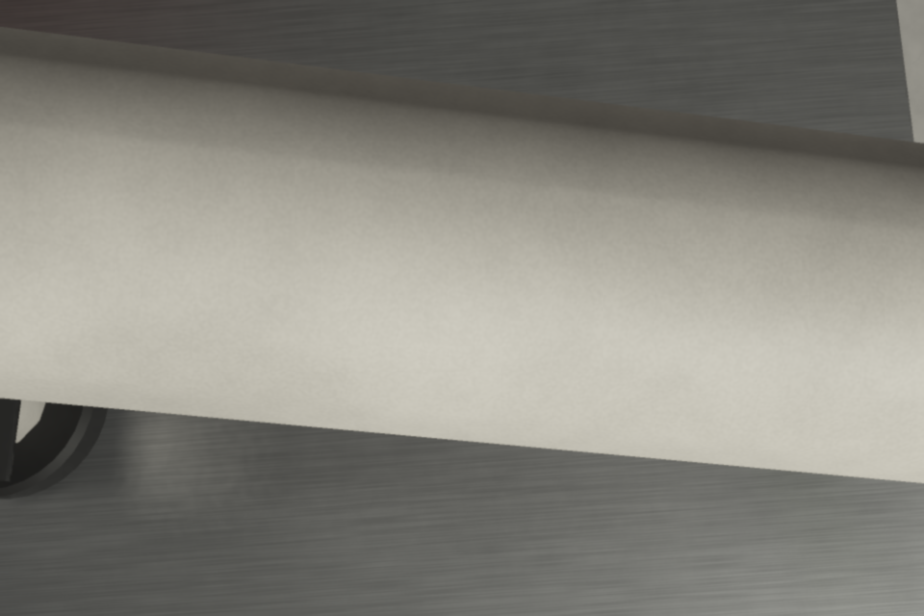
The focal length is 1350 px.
How far off is the spot at pixel (x=725, y=7) from whoever took this picture? In centimetres, please. Digits only.
77.5
Out of the spot at pixel (x=300, y=583) and the spot at pixel (x=624, y=295), which is closer in?
spot at pixel (x=624, y=295)
From the viewpoint of this shot, is the spot at pixel (x=696, y=442) under 55 centimeters away? Answer yes or no.
Yes
